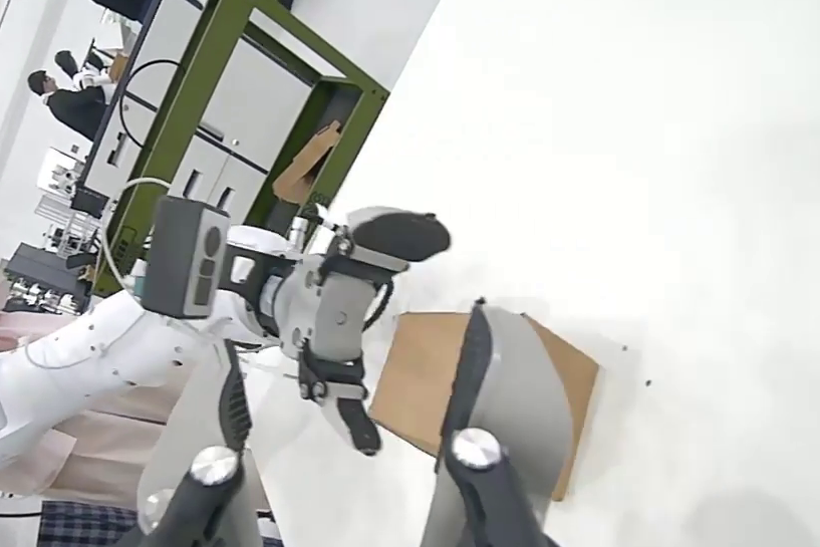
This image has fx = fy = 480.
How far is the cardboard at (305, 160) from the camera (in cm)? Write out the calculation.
Physical size ≈ 18.7 cm
Endpoints: (285, 201), (322, 128)
Apparent size = √((322 − 285)² + (201 − 128)²) = 82 px
Depth = focal length × physical size ÷ apparent size = 480 × 18.7 ÷ 82 = 109.5 cm
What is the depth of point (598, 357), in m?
0.275
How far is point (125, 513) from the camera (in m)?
0.765
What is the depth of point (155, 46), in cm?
141.9
